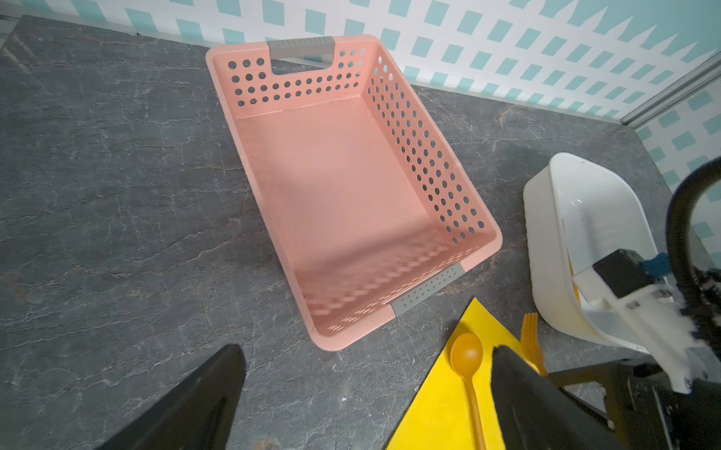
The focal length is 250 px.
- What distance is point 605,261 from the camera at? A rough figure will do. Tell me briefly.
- In this image, the depth of point 605,261 is roughly 213mm.
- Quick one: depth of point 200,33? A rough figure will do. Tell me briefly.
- In camera coordinates, point 200,33 has a depth of 383mm.
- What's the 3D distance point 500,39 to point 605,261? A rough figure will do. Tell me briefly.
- Going straight from point 500,39 to point 605,261 covers 395mm.
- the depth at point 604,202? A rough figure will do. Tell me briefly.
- Looking through the camera, point 604,202 is about 412mm away.
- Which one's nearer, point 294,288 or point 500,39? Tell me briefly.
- Between point 294,288 and point 500,39, the one more in the foreground is point 294,288.
